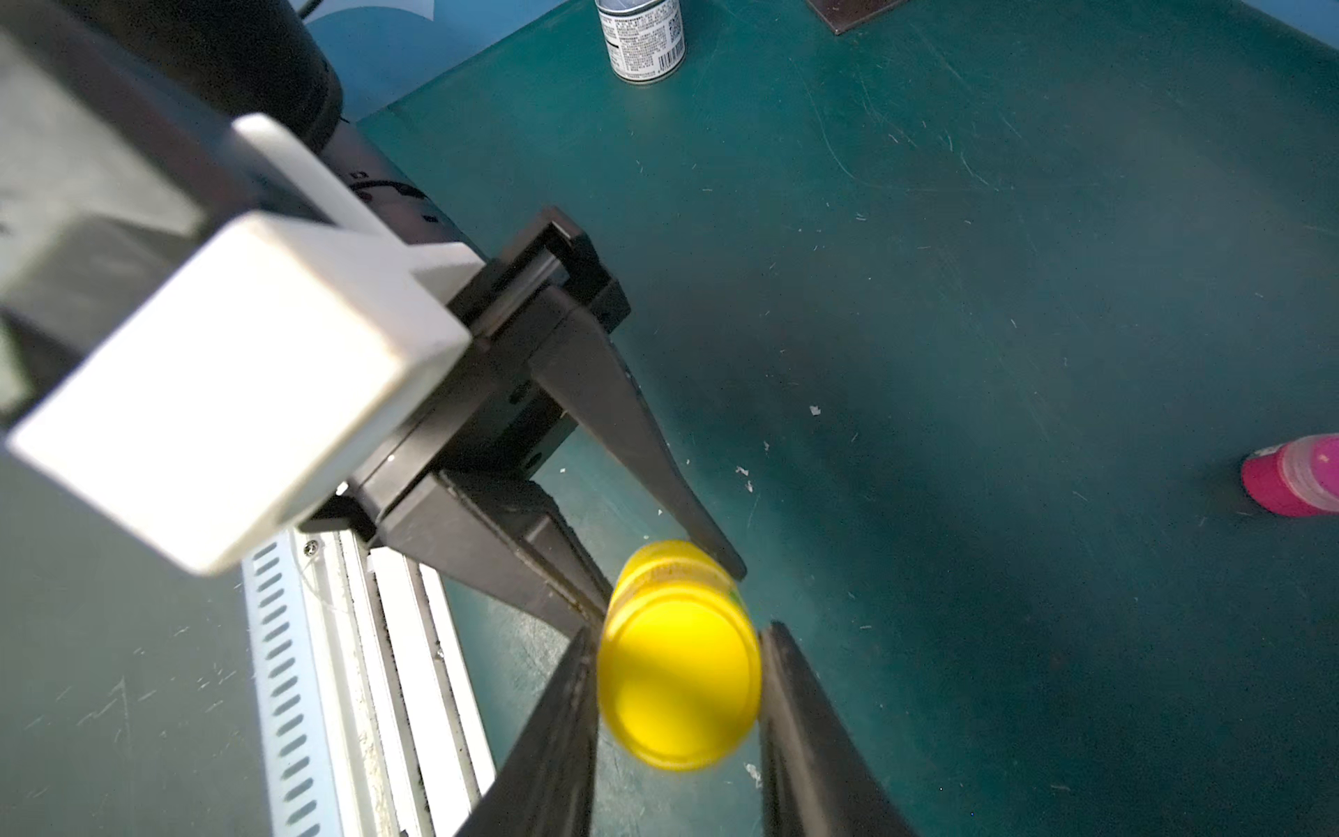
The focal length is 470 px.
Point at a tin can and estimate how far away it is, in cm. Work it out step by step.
Position in the image: (644, 27)
Opposite edges: (606, 43), (683, 32)
Span in pixels = √((683 - 606)² + (43 - 32)²) = 78 px
Real span ≈ 6.9 cm
Depth = focal length × real span / span in pixels = 470 × 6.9 / 78 = 41.6 cm
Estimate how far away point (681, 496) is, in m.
0.125
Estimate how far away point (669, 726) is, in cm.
8.6
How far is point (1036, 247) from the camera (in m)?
0.324
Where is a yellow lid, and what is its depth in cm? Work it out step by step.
Position in the image: (676, 664)
Opposite edges: (598, 655), (759, 655)
Span in pixels = 759 - 598 = 161 px
Real span ≈ 3.0 cm
Depth = focal length × real span / span in pixels = 470 × 3.0 / 161 = 8.8 cm
